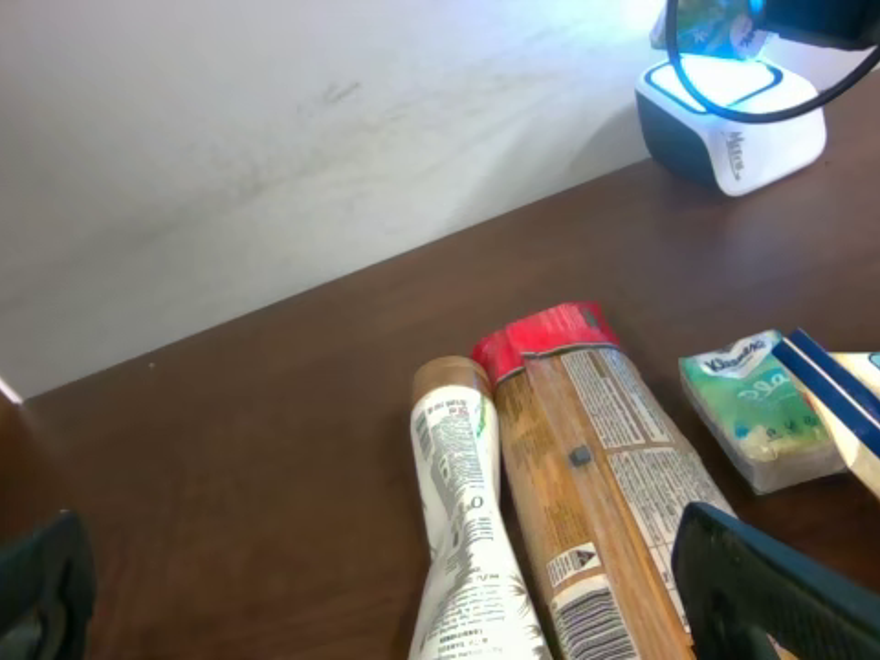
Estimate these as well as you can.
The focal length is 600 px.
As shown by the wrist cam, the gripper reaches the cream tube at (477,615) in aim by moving down.
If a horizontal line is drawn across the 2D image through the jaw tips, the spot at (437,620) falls below it.
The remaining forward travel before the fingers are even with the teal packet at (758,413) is 15 cm.
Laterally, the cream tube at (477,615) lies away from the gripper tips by 3 cm right.
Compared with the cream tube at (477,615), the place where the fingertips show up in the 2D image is higher.
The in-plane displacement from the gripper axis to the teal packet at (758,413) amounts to 16 cm right and 7 cm down.
